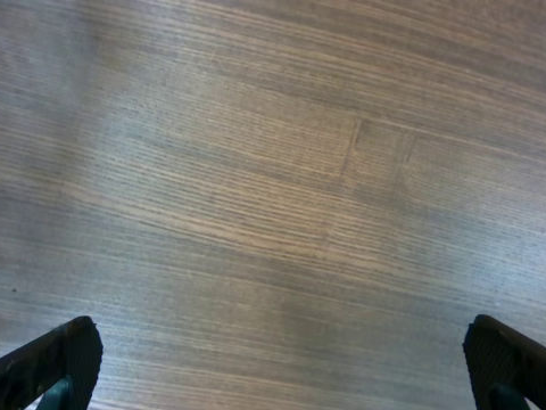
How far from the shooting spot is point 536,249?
251 millimetres

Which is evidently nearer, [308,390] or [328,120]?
[328,120]

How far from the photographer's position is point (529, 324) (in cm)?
25.8

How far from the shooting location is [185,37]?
22.1cm

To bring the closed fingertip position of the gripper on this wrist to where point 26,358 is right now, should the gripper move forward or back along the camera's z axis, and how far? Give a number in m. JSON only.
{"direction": "back", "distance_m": 0.023}

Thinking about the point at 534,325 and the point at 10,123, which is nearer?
the point at 10,123

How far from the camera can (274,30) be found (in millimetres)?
224

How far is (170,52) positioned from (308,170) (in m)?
0.109

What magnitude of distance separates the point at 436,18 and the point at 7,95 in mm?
264

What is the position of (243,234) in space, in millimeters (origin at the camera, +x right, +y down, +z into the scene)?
(-18, 19, 237)

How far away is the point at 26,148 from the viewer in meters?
0.223

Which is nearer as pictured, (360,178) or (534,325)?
(360,178)

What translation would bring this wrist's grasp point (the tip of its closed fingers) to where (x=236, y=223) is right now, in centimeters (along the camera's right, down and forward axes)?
(-2.5, -2.2, 14.1)

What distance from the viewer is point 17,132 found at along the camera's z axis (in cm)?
22.1

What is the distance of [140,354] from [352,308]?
0.467 feet

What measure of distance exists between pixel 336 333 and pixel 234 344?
0.224ft

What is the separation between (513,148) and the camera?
9.53 inches

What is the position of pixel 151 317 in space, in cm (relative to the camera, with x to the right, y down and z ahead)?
(-7.8, 7.2, 23.9)

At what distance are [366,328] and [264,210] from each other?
0.108 m

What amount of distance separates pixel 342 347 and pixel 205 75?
198mm

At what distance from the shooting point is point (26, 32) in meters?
0.216

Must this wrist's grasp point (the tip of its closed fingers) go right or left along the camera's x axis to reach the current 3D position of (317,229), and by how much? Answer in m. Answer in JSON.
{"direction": "right", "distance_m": 0.027}

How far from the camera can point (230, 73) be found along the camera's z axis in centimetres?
22.5

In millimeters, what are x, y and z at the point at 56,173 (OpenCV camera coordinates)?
(-130, -19, 225)

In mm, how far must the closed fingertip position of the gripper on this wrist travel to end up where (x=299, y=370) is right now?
175
